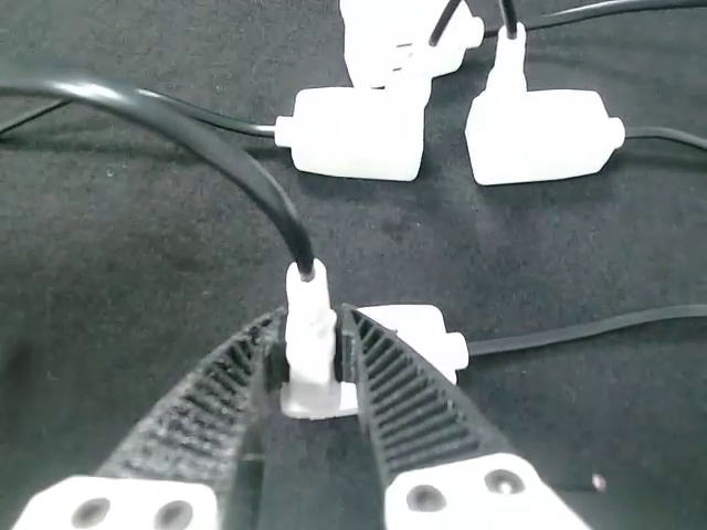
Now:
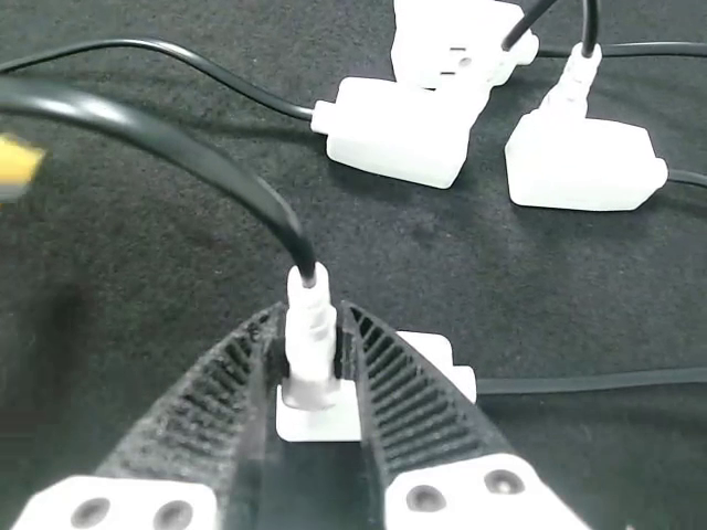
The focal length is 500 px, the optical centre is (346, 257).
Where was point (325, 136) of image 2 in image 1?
[289, 149]
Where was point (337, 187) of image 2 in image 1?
[307, 195]
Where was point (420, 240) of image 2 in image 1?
[391, 233]
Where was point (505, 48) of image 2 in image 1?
[432, 43]
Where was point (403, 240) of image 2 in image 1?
[375, 235]
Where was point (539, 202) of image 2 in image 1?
[503, 180]
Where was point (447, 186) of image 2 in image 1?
[413, 177]
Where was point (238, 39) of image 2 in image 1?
[199, 70]
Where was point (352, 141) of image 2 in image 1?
[316, 151]
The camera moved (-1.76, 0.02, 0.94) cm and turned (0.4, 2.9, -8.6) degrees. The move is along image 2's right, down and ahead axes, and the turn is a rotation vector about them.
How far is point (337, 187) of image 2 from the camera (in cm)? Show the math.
Same point in image 1: (307, 195)
Lens distortion: small
Corrected for the turn = (307, 195) rotated by (-0.4, -2.9, 8.6) degrees = (291, 191)
Disparity in x = 291 − 337 = -46 px
Pixels from centre = 291 − 346 = -55 px
Depth = (focal length × move right − pixels from centre × move ahead) ÷ disparity = (500 × (-1.76) − (-55) × 0.94) ÷ (-46) = (-880 − (-51.7)) ÷ (-46) = -828.3 ÷ (-46) = 18.0 cm
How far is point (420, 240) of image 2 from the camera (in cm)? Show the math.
Same point in image 1: (391, 233)
Lens distortion: small
Corrected for the turn = (391, 233) rotated by (-0.4, -2.9, 8.6) degrees = (368, 242)
Disparity in x = 368 − 420 = -52 px
Pixels from centre = 368 − 346 = 22 px
Depth = (focal length × move right − pixels from centre × move ahead) ÷ disparity = (500 × (-1.76) − 22 × 0.94) ÷ (-52) = (-880 − 20.68) ÷ (-52) = -900.68 ÷ (-52) = 17.3 cm
